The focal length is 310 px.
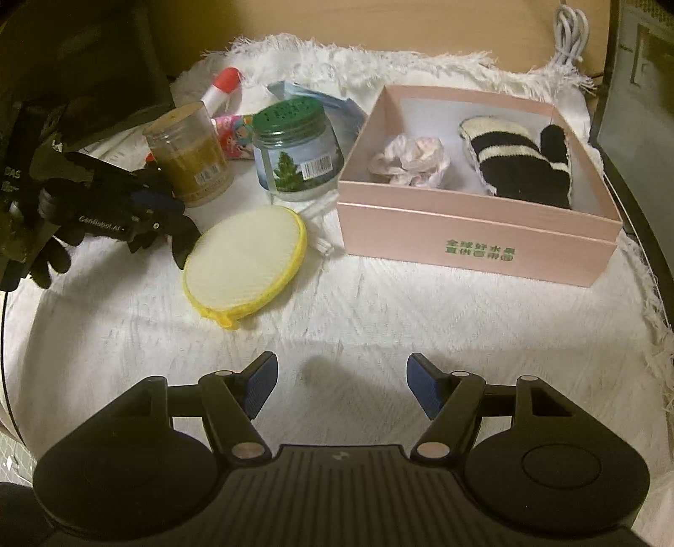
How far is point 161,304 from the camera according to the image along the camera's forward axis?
0.775 ft

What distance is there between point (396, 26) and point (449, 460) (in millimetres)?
448

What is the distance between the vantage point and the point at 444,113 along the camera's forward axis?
306 mm

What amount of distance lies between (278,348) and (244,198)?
181mm

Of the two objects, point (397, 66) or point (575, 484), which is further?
point (397, 66)

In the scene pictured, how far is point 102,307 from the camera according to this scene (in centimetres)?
24.5

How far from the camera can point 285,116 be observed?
0.241 meters

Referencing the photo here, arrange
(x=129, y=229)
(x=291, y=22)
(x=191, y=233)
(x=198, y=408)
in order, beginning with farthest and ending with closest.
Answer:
(x=291, y=22)
(x=191, y=233)
(x=129, y=229)
(x=198, y=408)

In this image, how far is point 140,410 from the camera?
6.3cm

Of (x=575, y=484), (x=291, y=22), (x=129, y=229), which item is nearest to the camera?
(x=575, y=484)

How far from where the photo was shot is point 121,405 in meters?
0.060

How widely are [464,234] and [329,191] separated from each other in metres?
0.136

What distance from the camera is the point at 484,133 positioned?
250 millimetres

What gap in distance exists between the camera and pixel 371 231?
0.701 feet

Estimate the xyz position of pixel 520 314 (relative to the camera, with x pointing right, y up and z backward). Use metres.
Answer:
(0.120, -0.022, -0.189)

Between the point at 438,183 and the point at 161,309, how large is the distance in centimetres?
25.7

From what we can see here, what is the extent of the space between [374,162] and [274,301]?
14.4cm

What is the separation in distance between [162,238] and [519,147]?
0.364 m

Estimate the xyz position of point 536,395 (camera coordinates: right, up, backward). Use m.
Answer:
(0.054, -0.032, -0.073)

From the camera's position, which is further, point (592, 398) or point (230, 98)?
point (230, 98)

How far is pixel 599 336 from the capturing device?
6.49 inches

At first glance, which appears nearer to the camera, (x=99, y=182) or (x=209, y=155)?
(x=99, y=182)

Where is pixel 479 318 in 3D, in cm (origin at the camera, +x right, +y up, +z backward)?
(8.9, -2.4, -19.3)
